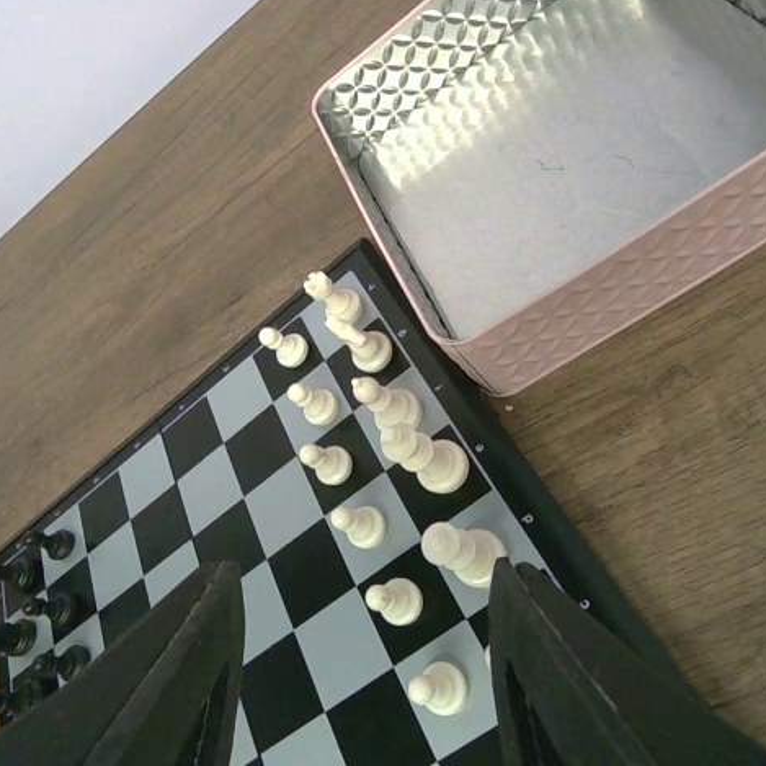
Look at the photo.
Lining up the fingers on the metal tin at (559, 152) means moving them 3 inches right and 2 inches up.
The separation between the fingertips and the black pawn at (57, 544) measures 11 inches.
The side-to-side move that centers the gripper on the board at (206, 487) is 3 inches left.
